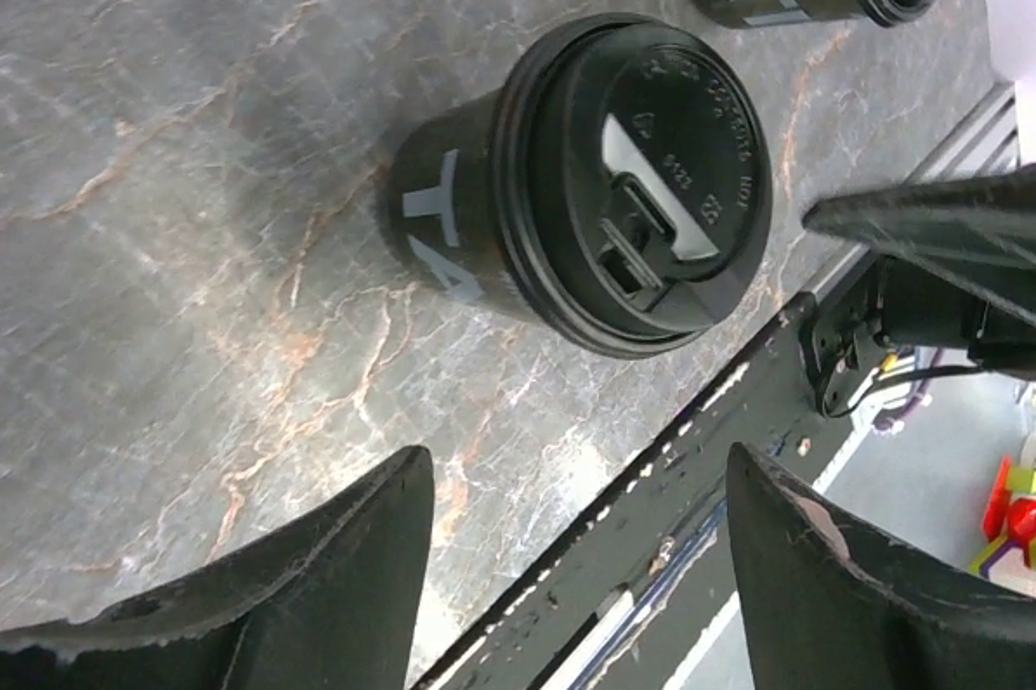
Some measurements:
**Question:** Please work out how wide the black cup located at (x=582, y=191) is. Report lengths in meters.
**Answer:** 0.100 m

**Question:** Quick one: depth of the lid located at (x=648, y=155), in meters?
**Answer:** 0.188 m

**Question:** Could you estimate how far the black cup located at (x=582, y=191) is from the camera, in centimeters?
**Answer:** 17.3 cm

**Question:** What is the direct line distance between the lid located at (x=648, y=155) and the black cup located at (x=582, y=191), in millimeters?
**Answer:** 26 mm

